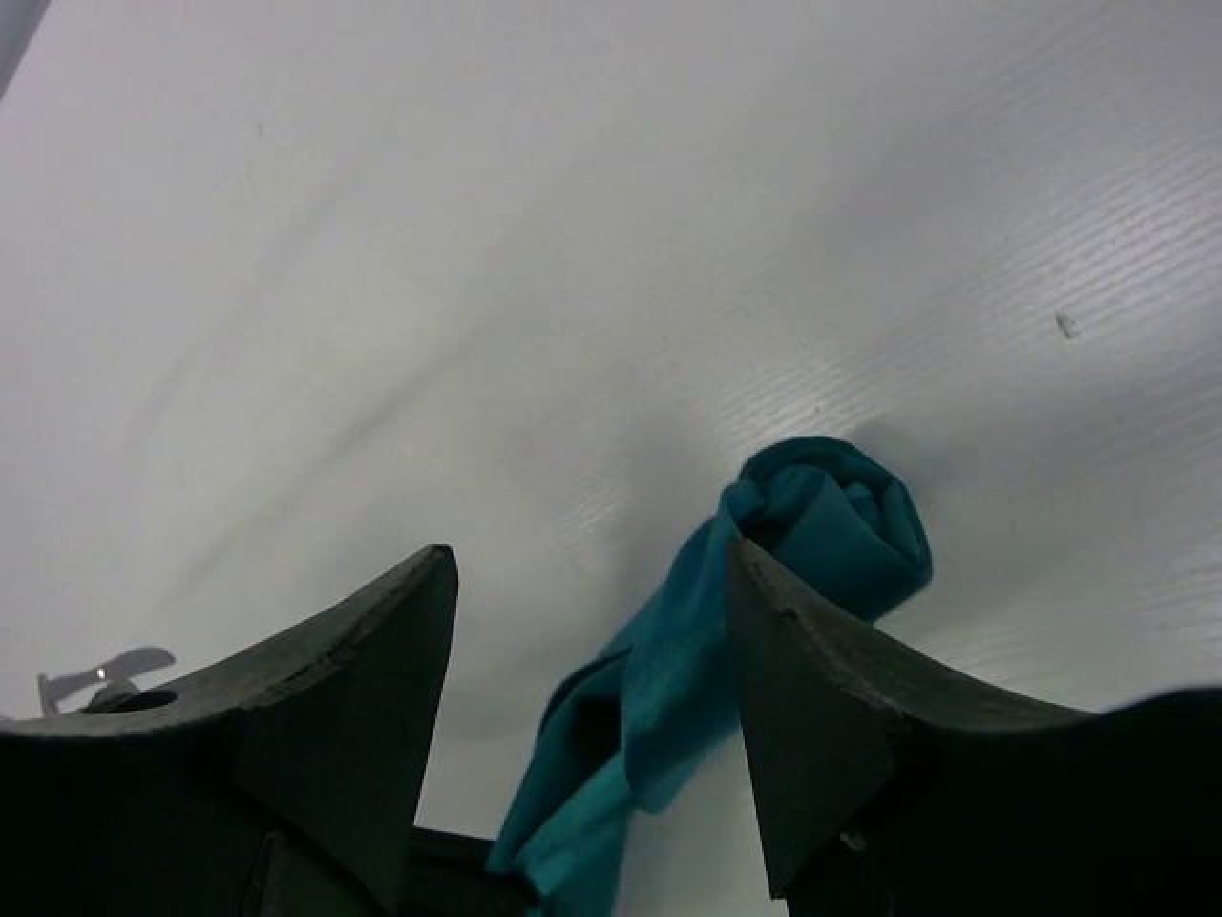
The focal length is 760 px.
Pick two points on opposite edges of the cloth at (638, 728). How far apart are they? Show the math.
Actual span ≈ 15.0 cm
Endpoints: (500, 873), (887, 471)
Span in pixels = √((887 − 500)² + (873 − 471)²) = 558 px
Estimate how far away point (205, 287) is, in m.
0.405
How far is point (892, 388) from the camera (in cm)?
22.7
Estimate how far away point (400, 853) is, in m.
0.111
